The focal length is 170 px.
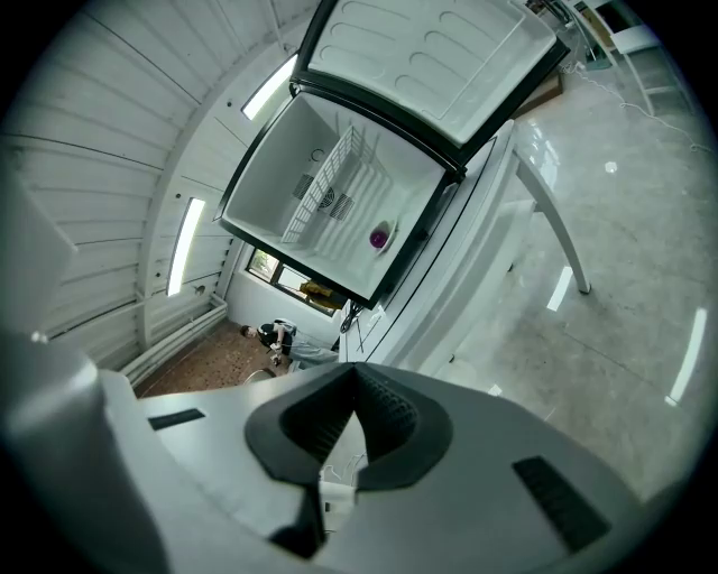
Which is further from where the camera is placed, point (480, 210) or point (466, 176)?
point (466, 176)

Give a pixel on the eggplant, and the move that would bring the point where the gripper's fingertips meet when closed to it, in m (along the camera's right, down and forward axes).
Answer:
(380, 237), offset (0.070, -0.185, 0.362)

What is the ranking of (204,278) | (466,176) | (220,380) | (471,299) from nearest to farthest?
1. (466,176)
2. (471,299)
3. (220,380)
4. (204,278)

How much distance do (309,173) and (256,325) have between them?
12.700 ft

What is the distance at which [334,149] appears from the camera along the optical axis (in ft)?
1.186

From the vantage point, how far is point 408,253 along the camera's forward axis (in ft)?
1.308

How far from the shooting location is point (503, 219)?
423 millimetres

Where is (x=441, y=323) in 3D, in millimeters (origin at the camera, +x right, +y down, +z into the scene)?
(259, 125, 491)

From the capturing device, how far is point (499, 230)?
42.5 cm

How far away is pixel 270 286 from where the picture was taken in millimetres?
3289

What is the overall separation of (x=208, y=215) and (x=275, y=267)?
1.603 metres

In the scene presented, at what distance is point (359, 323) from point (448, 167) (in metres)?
0.513

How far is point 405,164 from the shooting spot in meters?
0.415

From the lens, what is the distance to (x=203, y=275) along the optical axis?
246.2cm

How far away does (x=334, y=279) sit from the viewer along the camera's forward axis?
0.399 m

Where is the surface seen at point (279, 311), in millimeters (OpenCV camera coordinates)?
(-1691, 596, 3426)

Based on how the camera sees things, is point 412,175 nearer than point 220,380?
Yes

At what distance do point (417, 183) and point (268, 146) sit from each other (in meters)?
0.436
